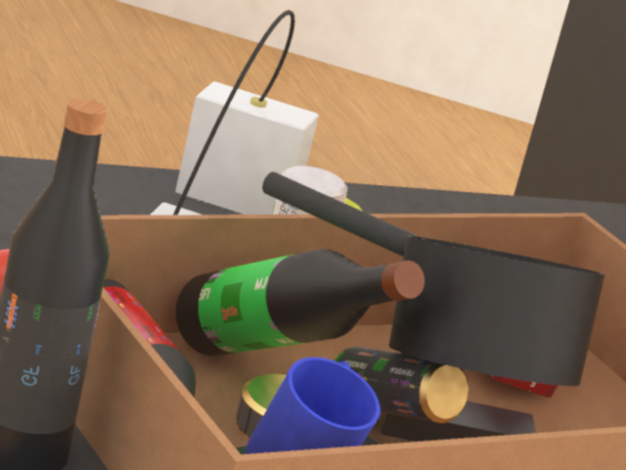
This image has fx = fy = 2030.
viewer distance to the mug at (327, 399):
1.63 m
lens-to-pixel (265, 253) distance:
1.88 m
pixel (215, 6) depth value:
4.87 m
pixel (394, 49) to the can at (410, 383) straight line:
3.16 m
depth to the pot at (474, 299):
1.64 m
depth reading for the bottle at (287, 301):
1.69 m
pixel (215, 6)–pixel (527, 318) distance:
3.32 m
